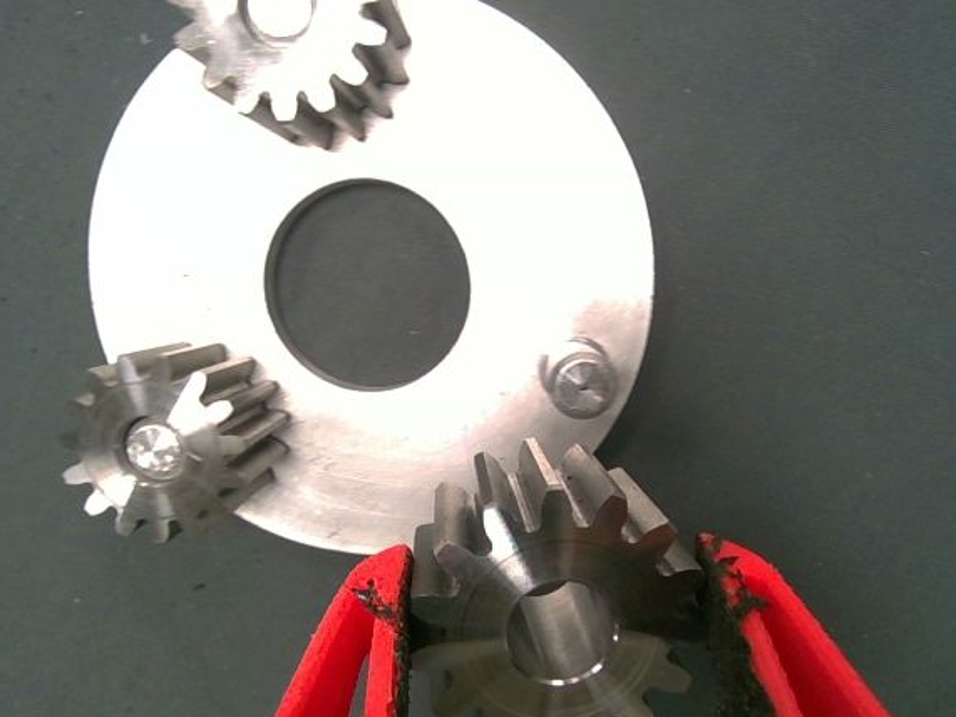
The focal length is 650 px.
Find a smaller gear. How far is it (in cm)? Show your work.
Position in the image: (174, 443)
Edges: (139, 353), (205, 521)
Apparent span = sqrt((205 - 139)^2 + (521 - 353)^2) = 180 px
Real span: about 4.0 cm
Depth = focal length * real span / apparent span = 650 * 4.0 / 180 = 14.4 cm
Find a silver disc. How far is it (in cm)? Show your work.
Position in the image: (501, 138)
Edges: (102, 341), (647, 216)
Apparent span = sqrt((647 - 102)^2 + (341 - 216)^2) = 559 px
Real span: about 14.0 cm
Depth = focal length * real span / apparent span = 650 * 14.0 / 559 = 16.3 cm
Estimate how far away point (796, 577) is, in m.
0.180
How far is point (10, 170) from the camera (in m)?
0.157
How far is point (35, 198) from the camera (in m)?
0.158
